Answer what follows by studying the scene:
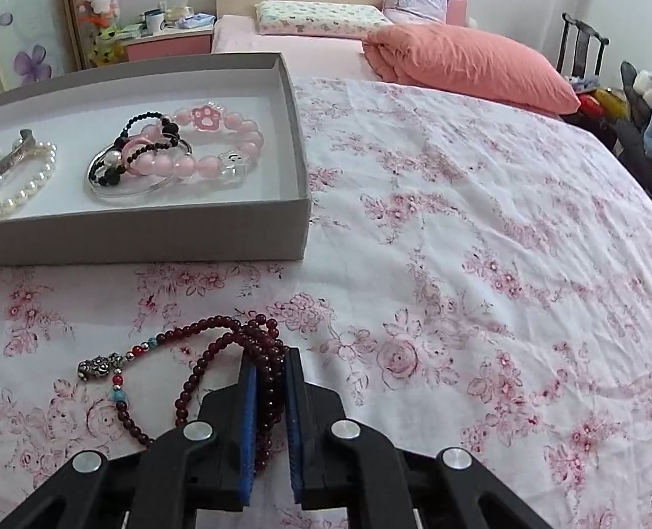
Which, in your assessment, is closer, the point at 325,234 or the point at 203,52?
the point at 325,234

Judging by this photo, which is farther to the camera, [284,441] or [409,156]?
[409,156]

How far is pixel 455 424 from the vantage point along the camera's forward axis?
0.121 m

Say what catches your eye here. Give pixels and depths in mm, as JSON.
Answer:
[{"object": "dark red beads", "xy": [271, 370], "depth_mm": 109}, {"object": "floral cloth", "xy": [477, 254], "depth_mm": 182}]

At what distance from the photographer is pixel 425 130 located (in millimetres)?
263

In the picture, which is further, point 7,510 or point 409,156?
point 409,156

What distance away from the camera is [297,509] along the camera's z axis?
95 millimetres

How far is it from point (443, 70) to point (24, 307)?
108.7cm

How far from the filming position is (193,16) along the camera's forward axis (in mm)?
1508

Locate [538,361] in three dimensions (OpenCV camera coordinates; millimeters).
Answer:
(100, 43, 142)

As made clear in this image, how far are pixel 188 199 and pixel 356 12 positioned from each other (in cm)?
183.4

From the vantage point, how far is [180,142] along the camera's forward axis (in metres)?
0.205

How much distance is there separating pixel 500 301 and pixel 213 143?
191mm

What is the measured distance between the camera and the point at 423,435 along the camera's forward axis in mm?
117

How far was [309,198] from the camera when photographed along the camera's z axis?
136 mm

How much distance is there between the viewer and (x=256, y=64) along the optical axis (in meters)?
0.269

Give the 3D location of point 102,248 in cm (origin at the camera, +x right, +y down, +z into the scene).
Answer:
(-9.6, -0.7, 13.5)

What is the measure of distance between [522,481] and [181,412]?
5.20 inches
